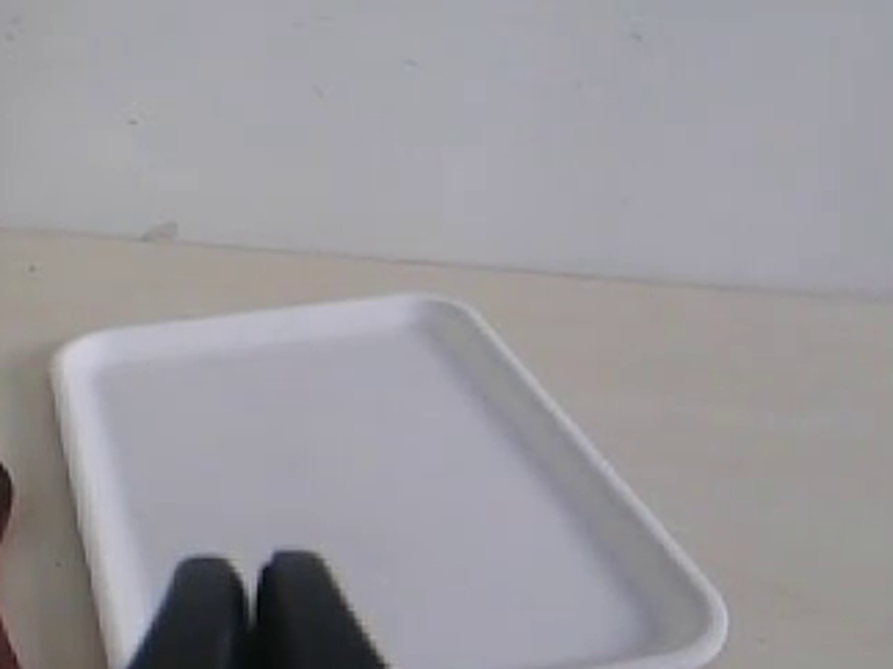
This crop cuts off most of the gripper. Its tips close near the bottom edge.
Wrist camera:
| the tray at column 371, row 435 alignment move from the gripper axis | Right: 5 centimeters, then down: 18 centimeters. |
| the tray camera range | 56 centimeters. |
